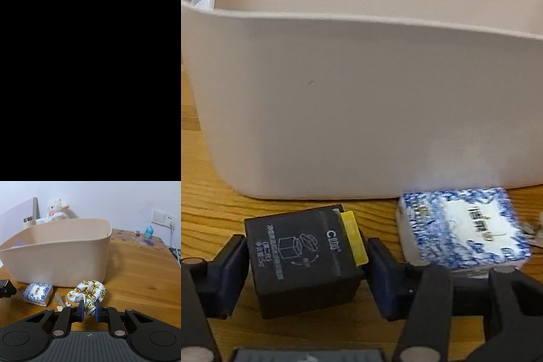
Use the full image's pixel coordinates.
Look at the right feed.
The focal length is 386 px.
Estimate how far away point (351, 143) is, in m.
0.163
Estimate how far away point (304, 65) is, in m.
0.130
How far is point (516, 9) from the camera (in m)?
0.312
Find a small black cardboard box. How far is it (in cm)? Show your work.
Location: (302, 265)
Edges: (251, 270), (353, 252)
Span in the image = √((353 − 251)² + (270 − 252)²) = 104 px
Real span ≈ 3.5 cm
Depth = focal length × real span ÷ span in the image = 386 × 3.5 ÷ 104 = 13.0 cm
